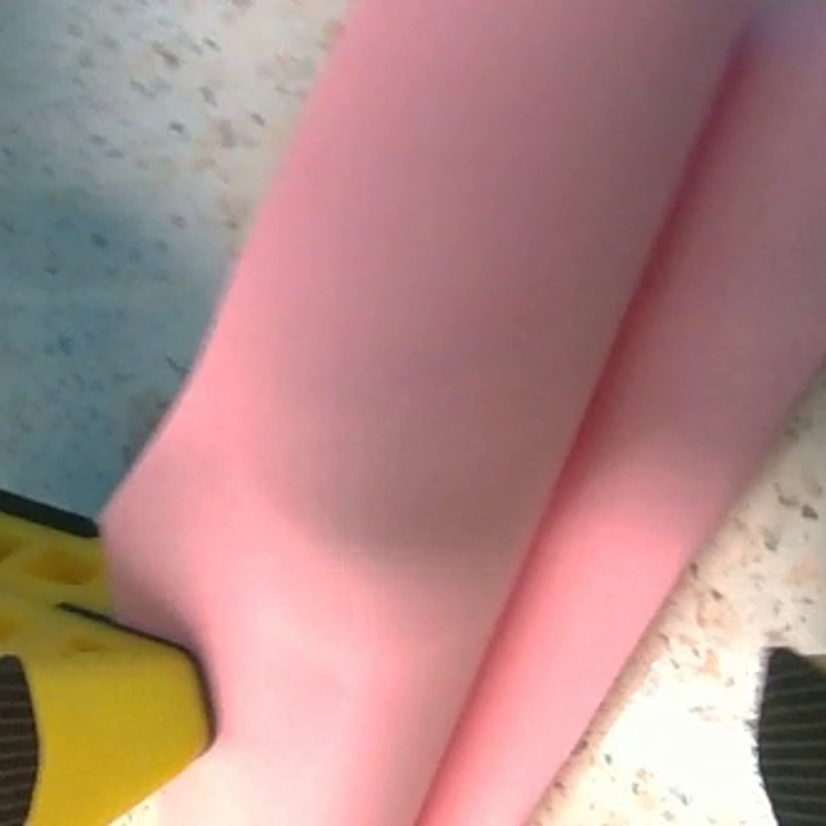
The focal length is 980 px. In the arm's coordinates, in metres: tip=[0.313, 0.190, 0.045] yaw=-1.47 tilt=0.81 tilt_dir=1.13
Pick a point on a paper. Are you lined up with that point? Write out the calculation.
Paper: pixel (322, 521)
Where the gripper would land if it went straight down: (593, 607)
Error right in the image ≈ -0.023 m
Error up in the image ≈ 0.011 m
Image right, in the arm's axes = (cos(yaw), sin(yaw)) = (cos(-1.47), sin(-1.47)) = (0.101, -0.995)
Image up, in the arm's axes = (-sin(yaw), cos(yaw)) = (0.995, 0.101)
Move = error right × image right + error up × image up = -0.023 × (0.101, -0.995) + 0.011 × (0.995, 0.101) = (0.009, 0.024) m
New position = tip + move = (0.313, 0.190) + (0.009, 0.024) = (0.322, 0.214) m
Distance to move = √(0.009² + 0.024²) = 0.026 m
Lined up (within 0.02 m)? 0.026 ≥ 0.02, so no
